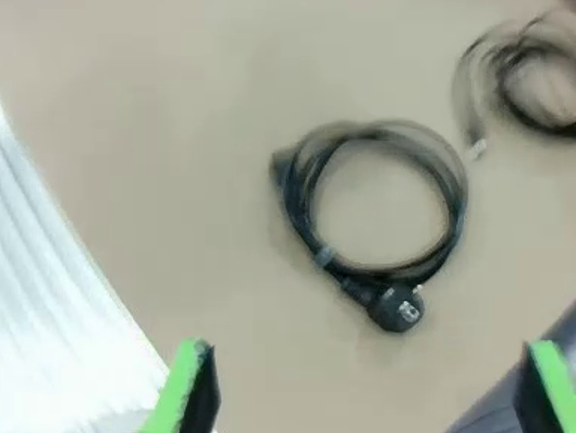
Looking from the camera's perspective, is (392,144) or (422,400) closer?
(422,400)

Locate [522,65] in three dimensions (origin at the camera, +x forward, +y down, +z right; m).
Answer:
(0.516, -0.160, 0.244)

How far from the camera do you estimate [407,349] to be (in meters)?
0.424

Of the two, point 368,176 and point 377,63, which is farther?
point 377,63

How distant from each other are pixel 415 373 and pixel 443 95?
10.51 inches

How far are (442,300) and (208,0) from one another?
1.298 ft

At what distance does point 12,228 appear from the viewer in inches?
25.03

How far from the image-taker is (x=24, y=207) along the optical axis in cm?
64.6

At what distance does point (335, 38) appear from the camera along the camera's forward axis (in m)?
0.534

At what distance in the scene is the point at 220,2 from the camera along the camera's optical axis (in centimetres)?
55.7

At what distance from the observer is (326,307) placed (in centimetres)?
43.9

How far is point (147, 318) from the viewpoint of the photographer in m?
0.441

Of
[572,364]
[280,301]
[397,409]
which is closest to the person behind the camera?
[397,409]

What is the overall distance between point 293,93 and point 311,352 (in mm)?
242

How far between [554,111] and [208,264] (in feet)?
1.212

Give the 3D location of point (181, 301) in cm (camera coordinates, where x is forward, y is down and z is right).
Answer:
(44.5, 7.1, -9.0)

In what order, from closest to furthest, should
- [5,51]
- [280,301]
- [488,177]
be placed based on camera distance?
1. [280,301]
2. [488,177]
3. [5,51]

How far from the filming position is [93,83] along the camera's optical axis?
1.728 ft

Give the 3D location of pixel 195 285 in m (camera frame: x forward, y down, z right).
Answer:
(0.450, 0.058, -0.079)

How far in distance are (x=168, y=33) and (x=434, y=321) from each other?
392mm

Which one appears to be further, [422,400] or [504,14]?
[504,14]

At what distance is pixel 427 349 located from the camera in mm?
423

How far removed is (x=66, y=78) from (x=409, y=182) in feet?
1.206
